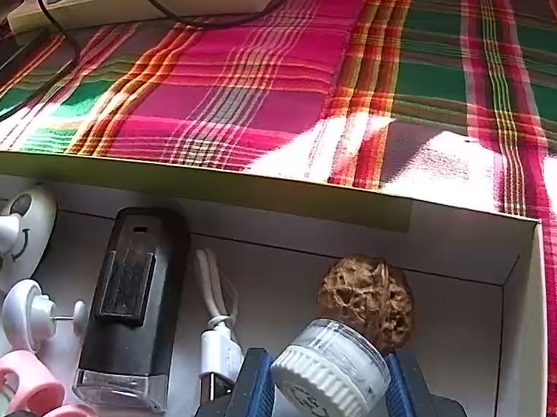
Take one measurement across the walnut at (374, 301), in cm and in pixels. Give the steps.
True size ~ 2.8 cm
Opposite edges: (326, 273), (412, 323)
Size in the image = sqrt((412 - 326)**2 + (323 - 273)**2) = 99 px
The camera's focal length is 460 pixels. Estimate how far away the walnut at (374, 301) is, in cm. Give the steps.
Depth = focal length * true size / size in the image = 460 * 2.8 / 99 = 13.0 cm
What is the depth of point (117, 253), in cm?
13.5
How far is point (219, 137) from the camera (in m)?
0.20
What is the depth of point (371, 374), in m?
0.11
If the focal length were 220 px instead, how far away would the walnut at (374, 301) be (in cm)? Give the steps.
Depth = focal length * true size / size in the image = 220 * 2.8 / 99 = 6.2 cm
